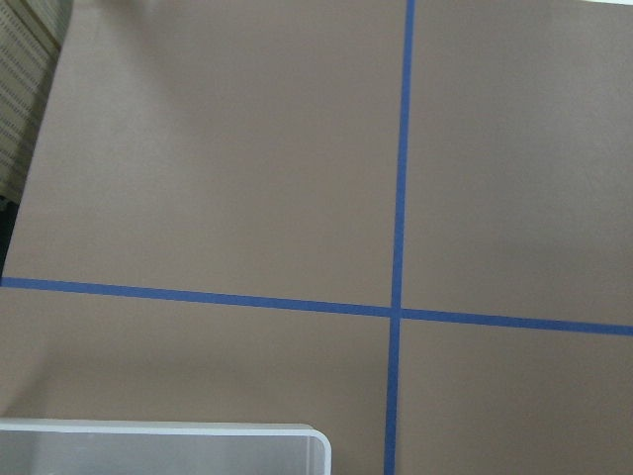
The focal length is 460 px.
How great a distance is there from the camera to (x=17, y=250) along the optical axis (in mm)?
476

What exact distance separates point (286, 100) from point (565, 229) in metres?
0.335

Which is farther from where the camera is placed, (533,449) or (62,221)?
(62,221)

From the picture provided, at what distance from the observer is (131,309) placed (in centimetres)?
46.1

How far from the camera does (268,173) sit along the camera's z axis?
500mm

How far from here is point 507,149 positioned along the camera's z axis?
0.511 meters

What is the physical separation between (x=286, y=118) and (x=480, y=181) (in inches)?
8.86

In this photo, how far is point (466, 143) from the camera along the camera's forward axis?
512 millimetres

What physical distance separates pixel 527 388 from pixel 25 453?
0.479 meters

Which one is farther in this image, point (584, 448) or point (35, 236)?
point (35, 236)

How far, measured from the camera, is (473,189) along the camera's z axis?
49.8 cm

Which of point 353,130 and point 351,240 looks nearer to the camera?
point 351,240

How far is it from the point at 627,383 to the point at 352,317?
27.5 cm

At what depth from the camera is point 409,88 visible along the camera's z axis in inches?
20.87

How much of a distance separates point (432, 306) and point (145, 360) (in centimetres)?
28.8

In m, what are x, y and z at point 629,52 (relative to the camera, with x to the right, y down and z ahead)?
(0.374, -0.224, 0.547)

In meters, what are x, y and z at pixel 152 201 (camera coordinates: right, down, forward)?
(-0.175, -0.041, 0.491)

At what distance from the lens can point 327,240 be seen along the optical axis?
48.1 cm

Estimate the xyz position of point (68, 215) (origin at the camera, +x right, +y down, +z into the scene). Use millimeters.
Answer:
(-263, -26, 487)

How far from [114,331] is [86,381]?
52 millimetres

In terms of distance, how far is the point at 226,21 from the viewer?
55.3cm
